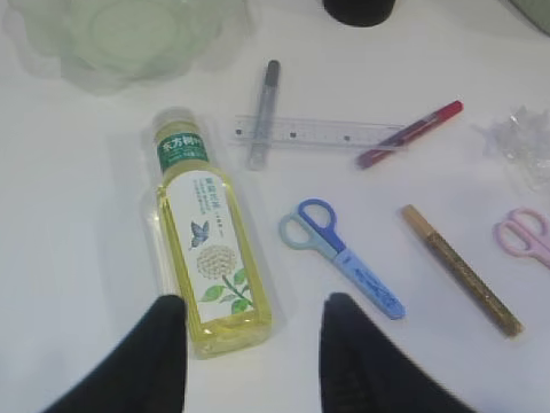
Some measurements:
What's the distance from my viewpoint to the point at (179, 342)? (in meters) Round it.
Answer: Approximately 0.11 m.
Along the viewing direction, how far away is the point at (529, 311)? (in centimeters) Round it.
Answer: Approximately 47 cm.
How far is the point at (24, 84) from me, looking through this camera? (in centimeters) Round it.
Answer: Approximately 53 cm.
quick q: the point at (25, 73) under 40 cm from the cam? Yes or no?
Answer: No.
